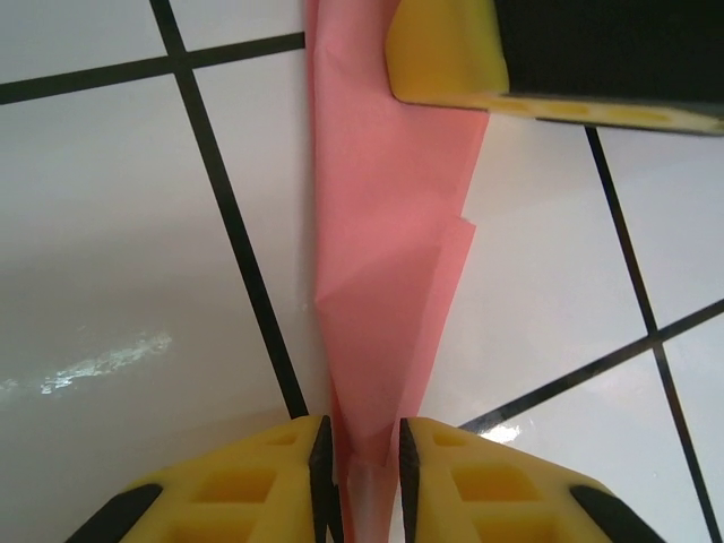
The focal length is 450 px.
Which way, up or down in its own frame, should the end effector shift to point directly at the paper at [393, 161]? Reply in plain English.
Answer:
Go up.
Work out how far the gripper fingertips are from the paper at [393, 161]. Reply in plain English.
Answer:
It's 6.2 centimeters.
